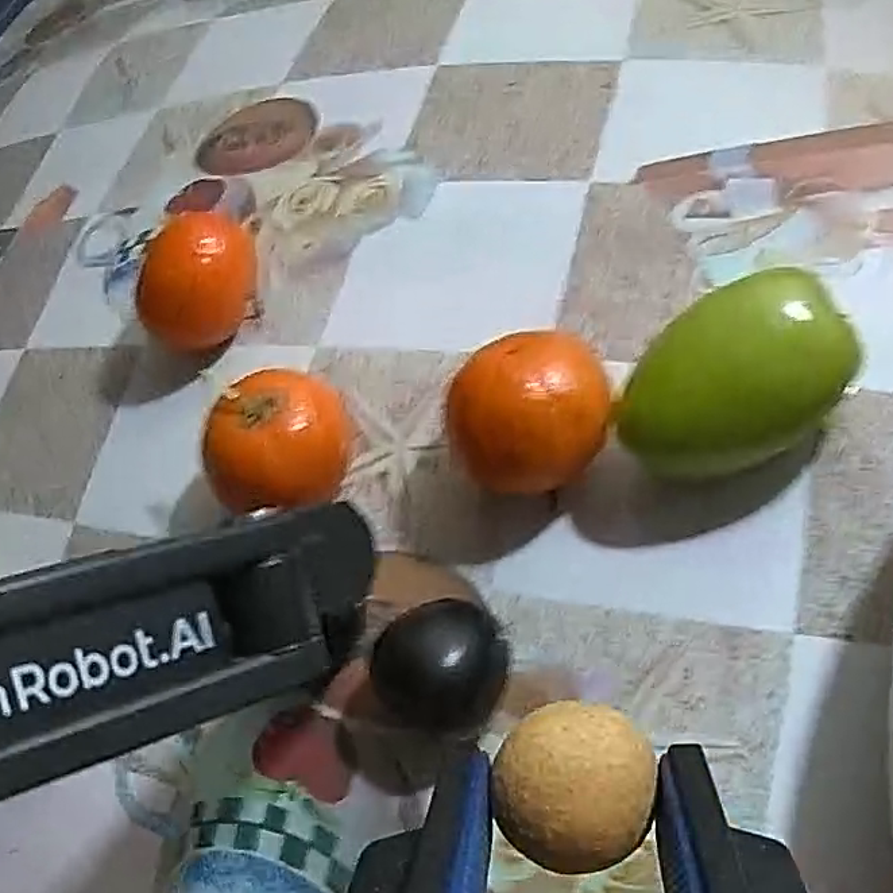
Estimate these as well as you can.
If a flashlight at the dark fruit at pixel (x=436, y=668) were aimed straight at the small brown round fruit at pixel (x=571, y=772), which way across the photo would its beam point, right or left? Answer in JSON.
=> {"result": "right"}
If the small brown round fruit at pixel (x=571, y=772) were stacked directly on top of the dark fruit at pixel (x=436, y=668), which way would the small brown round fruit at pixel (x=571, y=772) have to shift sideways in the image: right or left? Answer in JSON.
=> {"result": "left"}
